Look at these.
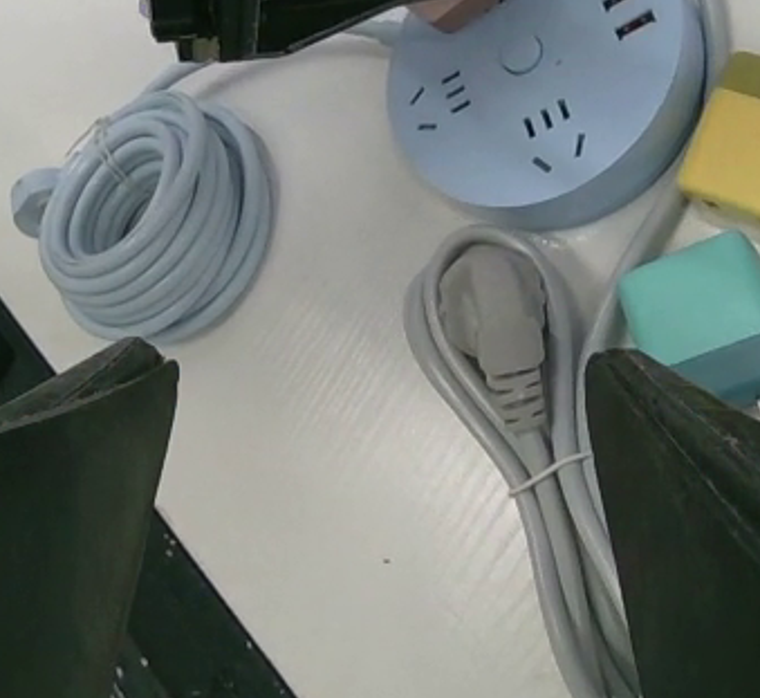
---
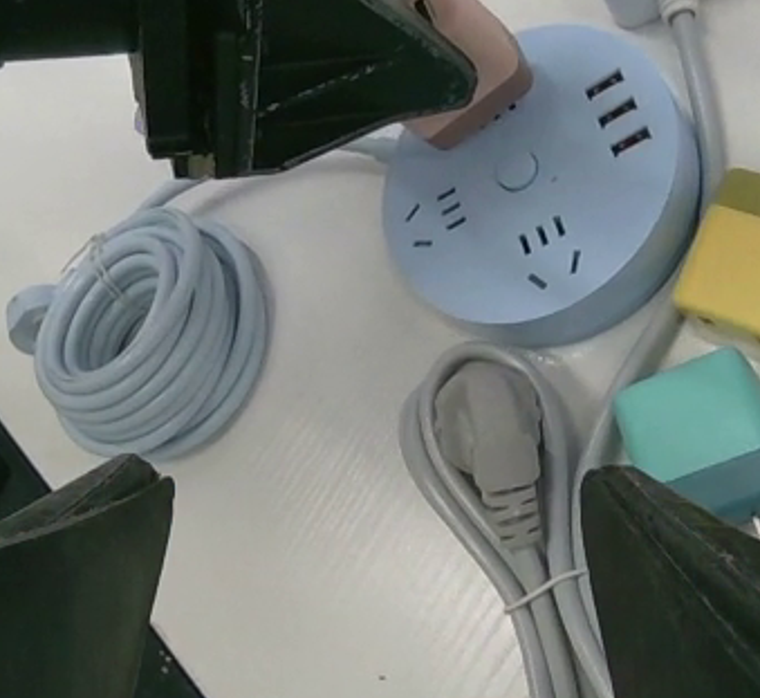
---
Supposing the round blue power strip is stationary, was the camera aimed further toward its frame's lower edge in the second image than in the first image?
no

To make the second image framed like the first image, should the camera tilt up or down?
down

